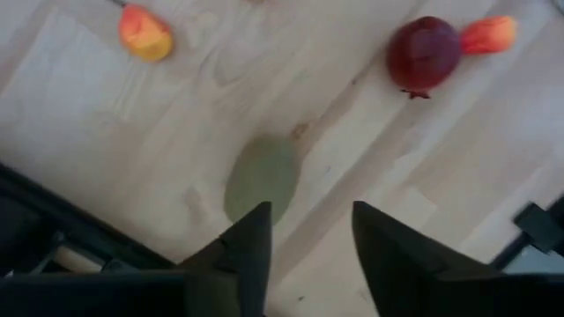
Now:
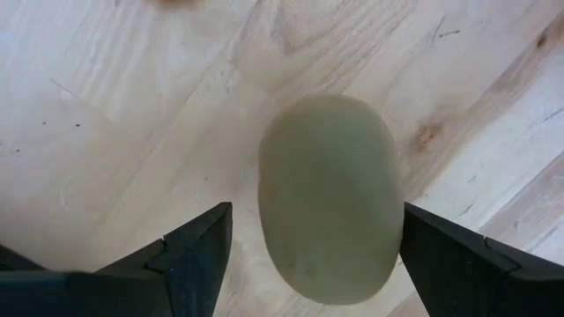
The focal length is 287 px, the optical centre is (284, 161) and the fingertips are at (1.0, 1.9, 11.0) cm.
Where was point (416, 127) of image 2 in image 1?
[294, 125]
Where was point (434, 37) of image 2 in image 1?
[299, 78]
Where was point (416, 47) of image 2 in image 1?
[289, 84]
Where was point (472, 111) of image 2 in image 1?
[323, 118]
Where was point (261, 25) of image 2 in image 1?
[207, 71]
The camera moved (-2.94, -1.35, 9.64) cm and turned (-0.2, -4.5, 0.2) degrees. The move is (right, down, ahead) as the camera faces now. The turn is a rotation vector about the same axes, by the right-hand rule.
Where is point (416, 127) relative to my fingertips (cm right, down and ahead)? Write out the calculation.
Same point in image 1: (294, 125)
Lens distortion: small
With the camera's turn undone = (294, 125) rotated by (0.2, 4.5, -0.2) degrees = (317, 124)
Shift in x = 317 - 416 = -99 px
Pixels from centre = 317 - 284 = 33 px
Depth = (focal length * move right - pixels from centre * move ahead) / shift = (287 * (-2.94) - 33 * 9.64) / (-99) = (-843.78 - 318.12) / (-99) = -1161.9 / (-99) = 11.7 cm
Right of the camera = (x - centre x) * depth / focal length = (416 - 284) * 11.7 / 287 = 5.4 cm
Down from the camera = (y - centre y) * depth / focal length = (127 - 161) * 11.7 / 287 = -1.4 cm
Offset = (right, down, depth) - fingertips = (5.4, -1.4, 11.7) - (1.0, 1.9, 11.0) = (4.4, -3.3, 0.7) cm
Is that point where the fingertips would close? no
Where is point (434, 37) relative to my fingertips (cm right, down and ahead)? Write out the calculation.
Same point in image 1: (299, 78)
Lens distortion: small
With the camera's turn undone = (299, 78) rotated by (0.2, 4.5, -0.2) degrees = (321, 76)
Shift in x = 321 - 434 = -113 px
Pixels from centre = 321 - 284 = 37 px
Depth = (focal length * move right - pixels from centre * move ahead) / shift = (287 * (-2.94) - 37 * 9.64) / (-113) = (-843.78 - 356.68) / (-113) = -1200.46 / (-113) = 10.6 cm
Right of the camera = (x - centre x) * depth / focal length = (434 - 284) * 10.6 / 287 = 5.5 cm
Down from the camera = (y - centre y) * depth / focal length = (37 - 161) * 10.6 / 287 = -4.6 cm
Offset = (right, down, depth) - fingertips = (5.5, -4.6, 10.6) - (1.0, 1.9, 11.0) = (4.5, -6.5, -0.4) cm
Is that point where the fingertips would close? no
